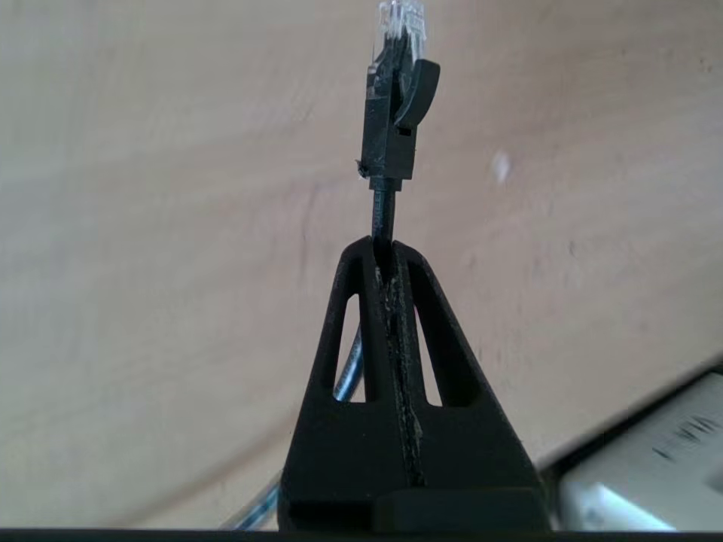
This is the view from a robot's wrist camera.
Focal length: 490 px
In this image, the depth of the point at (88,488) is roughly 15.5 centimetres.
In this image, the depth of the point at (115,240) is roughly 13.9 centimetres.
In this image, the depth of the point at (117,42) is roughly 12.8 centimetres.
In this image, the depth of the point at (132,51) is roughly 13.0 centimetres.
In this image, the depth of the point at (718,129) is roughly 26.7 centimetres.
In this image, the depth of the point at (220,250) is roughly 15.5 centimetres.
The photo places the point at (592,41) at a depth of 20.8 centimetres.
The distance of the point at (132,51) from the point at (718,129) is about 28.6 centimetres.
